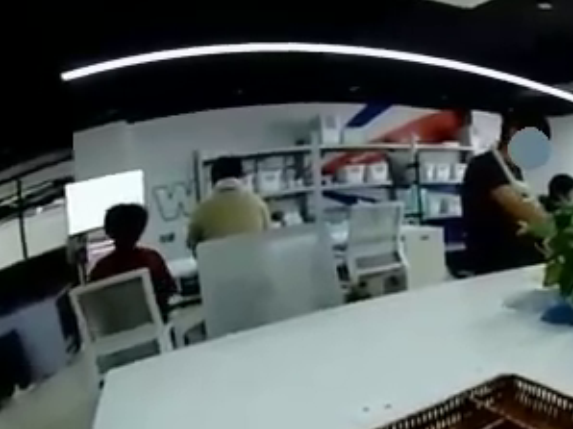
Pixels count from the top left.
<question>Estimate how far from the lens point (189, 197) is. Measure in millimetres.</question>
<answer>4508 millimetres</answer>
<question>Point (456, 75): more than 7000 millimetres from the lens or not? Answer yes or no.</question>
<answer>no</answer>
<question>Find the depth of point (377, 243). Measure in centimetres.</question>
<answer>280.8 centimetres</answer>
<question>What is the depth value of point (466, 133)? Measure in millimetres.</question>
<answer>5074 millimetres</answer>
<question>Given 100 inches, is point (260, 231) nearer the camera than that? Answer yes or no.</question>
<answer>yes</answer>
